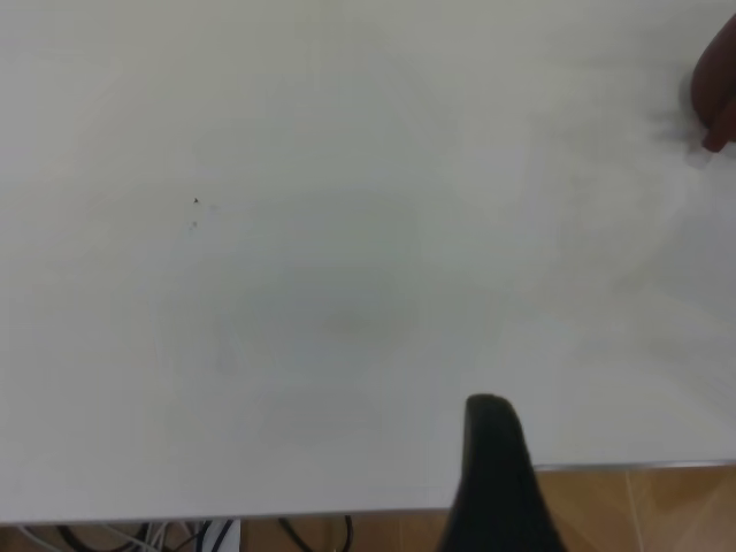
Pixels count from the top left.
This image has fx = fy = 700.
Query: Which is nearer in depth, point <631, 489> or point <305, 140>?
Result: point <305, 140>
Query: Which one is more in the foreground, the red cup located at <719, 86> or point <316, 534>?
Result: red cup located at <719, 86>
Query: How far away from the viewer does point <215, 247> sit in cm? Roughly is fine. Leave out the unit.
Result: 53
